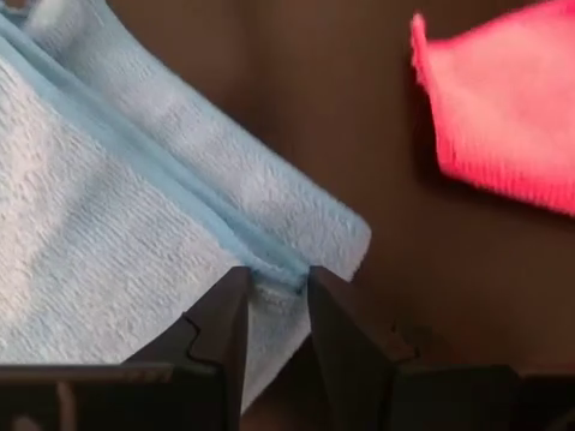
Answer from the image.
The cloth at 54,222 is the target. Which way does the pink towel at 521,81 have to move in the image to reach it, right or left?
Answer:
Left.
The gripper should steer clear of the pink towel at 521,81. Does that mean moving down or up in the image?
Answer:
Down.
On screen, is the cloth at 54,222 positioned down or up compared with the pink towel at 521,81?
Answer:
Down.
